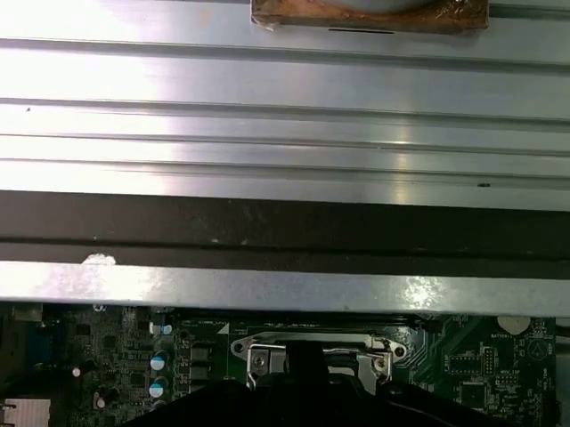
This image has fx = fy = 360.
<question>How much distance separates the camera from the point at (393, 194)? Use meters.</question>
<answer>around 0.242 meters</answer>
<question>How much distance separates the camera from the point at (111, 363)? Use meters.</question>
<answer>around 0.202 meters</answer>
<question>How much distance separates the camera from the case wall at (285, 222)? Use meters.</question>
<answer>around 0.059 meters</answer>
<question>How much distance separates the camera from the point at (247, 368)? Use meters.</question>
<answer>around 0.200 meters</answer>
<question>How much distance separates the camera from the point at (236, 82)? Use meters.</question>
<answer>around 0.237 meters</answer>
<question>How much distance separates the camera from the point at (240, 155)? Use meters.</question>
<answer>around 0.240 meters</answer>
